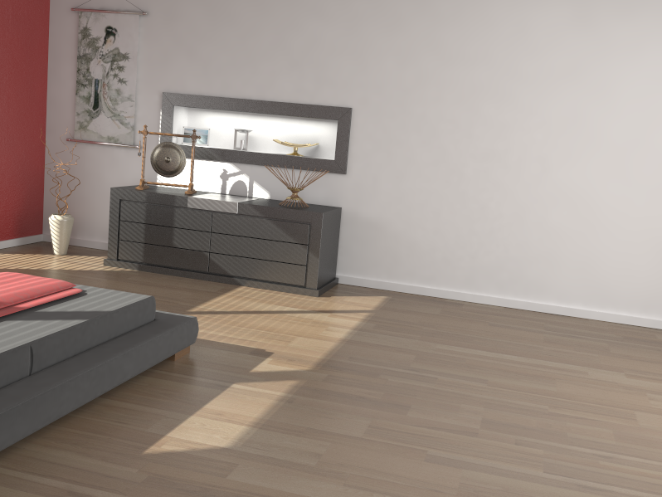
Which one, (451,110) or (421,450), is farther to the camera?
(451,110)

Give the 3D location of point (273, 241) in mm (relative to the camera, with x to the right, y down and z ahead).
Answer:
(-416, -55, 5339)

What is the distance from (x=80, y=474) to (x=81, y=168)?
4.34 metres

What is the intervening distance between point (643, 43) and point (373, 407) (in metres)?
3.37

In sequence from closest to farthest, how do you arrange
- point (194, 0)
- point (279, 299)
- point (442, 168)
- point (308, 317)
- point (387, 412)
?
1. point (387, 412)
2. point (308, 317)
3. point (279, 299)
4. point (442, 168)
5. point (194, 0)

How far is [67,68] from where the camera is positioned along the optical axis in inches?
246

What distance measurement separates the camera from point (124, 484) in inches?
95.2

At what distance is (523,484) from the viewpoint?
8.64 feet

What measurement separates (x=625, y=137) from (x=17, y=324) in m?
4.08

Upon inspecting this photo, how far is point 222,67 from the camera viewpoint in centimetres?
587

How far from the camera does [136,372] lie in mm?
3261

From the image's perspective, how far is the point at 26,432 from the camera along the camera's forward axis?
8.47ft

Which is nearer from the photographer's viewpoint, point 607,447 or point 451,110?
point 607,447

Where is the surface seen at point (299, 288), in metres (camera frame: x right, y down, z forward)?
(-0.22, 0.29, 5.30)

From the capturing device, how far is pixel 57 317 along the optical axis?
314 cm

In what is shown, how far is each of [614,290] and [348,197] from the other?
208cm

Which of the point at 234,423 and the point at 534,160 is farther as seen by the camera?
the point at 534,160

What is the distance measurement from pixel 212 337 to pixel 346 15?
110 inches

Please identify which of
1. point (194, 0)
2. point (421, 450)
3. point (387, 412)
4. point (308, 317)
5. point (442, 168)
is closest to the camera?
point (421, 450)

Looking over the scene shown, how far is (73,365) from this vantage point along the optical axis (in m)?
2.93

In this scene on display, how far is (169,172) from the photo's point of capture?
5.74 m

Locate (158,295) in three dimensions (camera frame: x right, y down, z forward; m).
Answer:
(-1.15, 0.31, 4.93)

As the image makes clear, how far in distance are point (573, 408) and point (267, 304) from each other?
7.24 ft
